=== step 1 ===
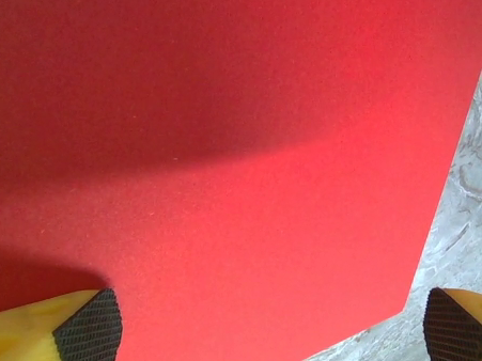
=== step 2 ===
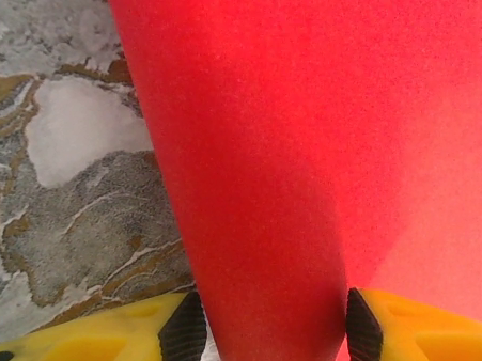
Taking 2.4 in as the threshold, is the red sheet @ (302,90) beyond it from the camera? yes
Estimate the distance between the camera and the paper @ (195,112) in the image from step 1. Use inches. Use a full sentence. The distance from the camera to the paper @ (195,112) in the image from step 1 is 3.6 in.
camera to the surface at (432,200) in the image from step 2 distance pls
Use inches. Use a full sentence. The distance between the lens and the surface at (432,200) in the image from step 2 is 4.3 in.
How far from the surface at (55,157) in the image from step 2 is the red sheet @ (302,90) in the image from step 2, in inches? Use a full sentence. The estimated distance from the surface at (55,157) in the image from step 2 to the red sheet @ (302,90) in the image from step 2 is 1.8 in.
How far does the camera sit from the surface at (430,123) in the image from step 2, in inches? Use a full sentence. From the lens, the surface at (430,123) in the image from step 2 is about 3.9 in away.
